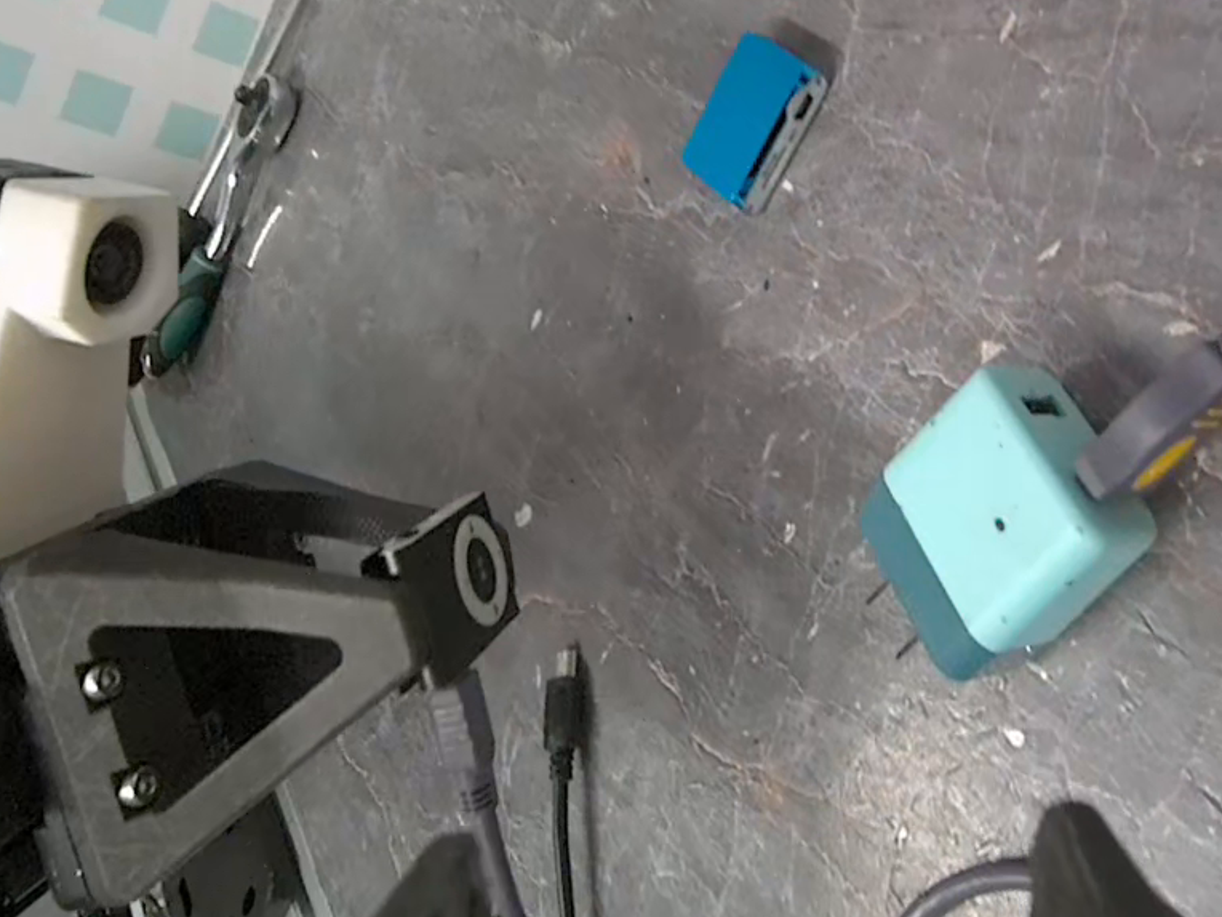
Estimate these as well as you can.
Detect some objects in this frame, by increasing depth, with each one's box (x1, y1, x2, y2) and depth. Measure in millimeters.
- small blue box: [861, 365, 1155, 680], 206 mm
- small blue box: [683, 34, 827, 211], 291 mm

